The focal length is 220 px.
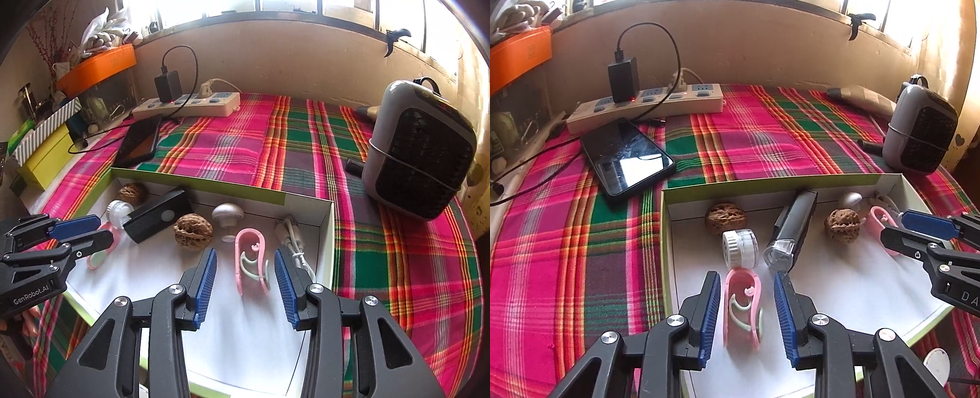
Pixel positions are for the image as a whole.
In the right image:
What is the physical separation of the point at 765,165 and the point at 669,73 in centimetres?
33.6

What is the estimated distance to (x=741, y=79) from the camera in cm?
45.3

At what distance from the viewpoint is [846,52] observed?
42.4 centimetres

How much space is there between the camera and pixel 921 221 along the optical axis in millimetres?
148

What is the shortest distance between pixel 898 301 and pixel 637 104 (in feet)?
1.285

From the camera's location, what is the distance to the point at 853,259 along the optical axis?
0.529ft

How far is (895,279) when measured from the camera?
0.148m

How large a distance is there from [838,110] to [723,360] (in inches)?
18.01

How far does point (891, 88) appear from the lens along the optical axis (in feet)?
1.650

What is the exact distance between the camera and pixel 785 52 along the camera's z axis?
1.381 ft

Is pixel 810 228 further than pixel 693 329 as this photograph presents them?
Yes

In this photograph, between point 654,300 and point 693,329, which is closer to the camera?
point 693,329

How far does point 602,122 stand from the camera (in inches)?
11.15

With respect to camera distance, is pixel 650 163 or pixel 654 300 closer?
pixel 654 300

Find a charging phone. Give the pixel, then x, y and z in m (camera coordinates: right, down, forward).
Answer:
[627,157], at (-0.118, -0.047, 0.221)

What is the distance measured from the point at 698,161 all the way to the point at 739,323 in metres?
0.166

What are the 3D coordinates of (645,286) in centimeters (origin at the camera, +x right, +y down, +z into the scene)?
(-6.3, 5.9, 13.8)

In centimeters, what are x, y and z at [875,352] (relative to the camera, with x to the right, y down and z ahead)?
(4.9, 5.3, 5.3)
